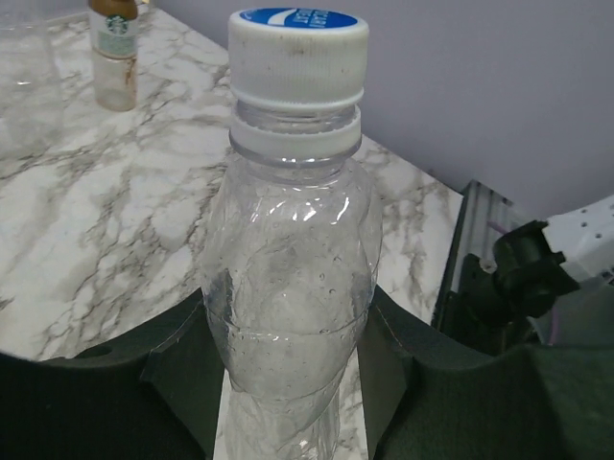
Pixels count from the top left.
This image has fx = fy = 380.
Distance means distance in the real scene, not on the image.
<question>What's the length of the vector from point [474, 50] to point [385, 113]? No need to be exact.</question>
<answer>about 181 millimeters</answer>
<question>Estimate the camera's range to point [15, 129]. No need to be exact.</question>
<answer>about 438 millimeters</answer>
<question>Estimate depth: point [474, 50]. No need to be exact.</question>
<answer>about 594 millimeters</answer>
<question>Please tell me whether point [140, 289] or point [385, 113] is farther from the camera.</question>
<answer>point [385, 113]</answer>
